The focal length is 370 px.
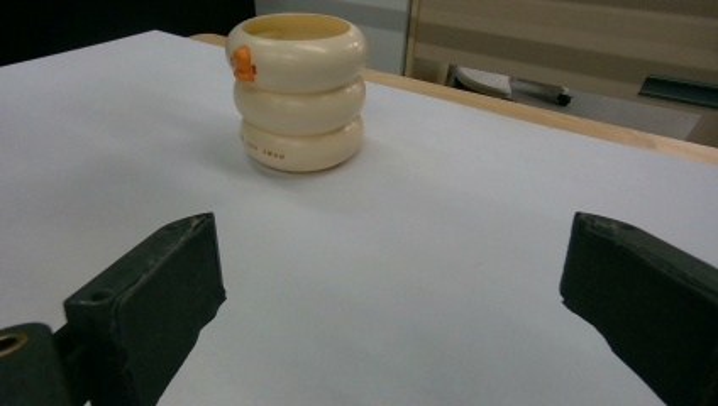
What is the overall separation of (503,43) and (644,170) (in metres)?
1.147

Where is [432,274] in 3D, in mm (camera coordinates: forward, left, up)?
(218, -44, -43)

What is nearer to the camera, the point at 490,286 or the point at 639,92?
the point at 490,286

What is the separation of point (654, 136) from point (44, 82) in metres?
0.693

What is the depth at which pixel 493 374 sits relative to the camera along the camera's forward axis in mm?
172

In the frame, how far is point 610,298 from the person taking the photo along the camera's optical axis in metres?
0.079

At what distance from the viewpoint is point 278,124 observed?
261 millimetres

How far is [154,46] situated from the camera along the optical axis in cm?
53.5

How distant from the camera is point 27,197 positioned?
0.852 feet

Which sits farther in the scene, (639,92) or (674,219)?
(639,92)

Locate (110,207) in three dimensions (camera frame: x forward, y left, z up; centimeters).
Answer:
(25.5, 17.2, -0.3)

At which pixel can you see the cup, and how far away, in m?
[298, 92], 0.250 m

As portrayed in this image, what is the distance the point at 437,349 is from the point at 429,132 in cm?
22.8

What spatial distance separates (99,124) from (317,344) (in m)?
0.315

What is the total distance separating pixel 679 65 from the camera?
42.68 inches

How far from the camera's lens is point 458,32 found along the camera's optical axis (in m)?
1.354

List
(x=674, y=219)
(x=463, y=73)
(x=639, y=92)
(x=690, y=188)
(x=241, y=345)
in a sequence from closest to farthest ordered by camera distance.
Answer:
(x=241, y=345), (x=674, y=219), (x=690, y=188), (x=639, y=92), (x=463, y=73)

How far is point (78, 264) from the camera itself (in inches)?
8.43
